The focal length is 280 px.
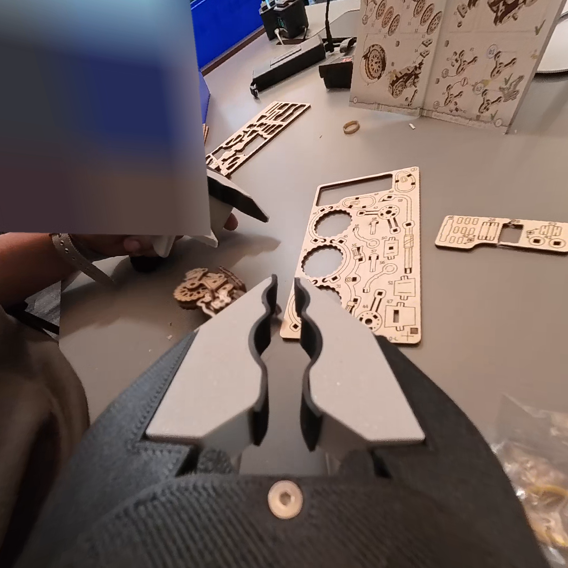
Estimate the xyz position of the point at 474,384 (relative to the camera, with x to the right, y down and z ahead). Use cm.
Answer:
(9.6, 5.1, 13.7)

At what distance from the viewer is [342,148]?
0.318 metres

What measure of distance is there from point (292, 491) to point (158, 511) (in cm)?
2.3

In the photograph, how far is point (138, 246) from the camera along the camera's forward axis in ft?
0.938

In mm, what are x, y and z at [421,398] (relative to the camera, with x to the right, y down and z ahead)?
(35, 30, 70)

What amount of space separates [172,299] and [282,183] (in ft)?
0.566

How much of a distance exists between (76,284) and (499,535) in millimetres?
453

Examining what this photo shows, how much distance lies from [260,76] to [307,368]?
0.537 m

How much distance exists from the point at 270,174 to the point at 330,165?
0.243ft

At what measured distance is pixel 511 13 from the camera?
0.691ft

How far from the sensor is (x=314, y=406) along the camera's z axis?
69 mm

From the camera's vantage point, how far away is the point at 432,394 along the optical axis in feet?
0.234

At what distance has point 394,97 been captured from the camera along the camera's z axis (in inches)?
11.85

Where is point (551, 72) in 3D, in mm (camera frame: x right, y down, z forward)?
(231, -180, 256)

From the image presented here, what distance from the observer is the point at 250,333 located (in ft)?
0.306

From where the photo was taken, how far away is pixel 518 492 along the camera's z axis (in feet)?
0.351

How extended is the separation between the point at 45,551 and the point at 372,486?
56 millimetres

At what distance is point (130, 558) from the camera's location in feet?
0.132
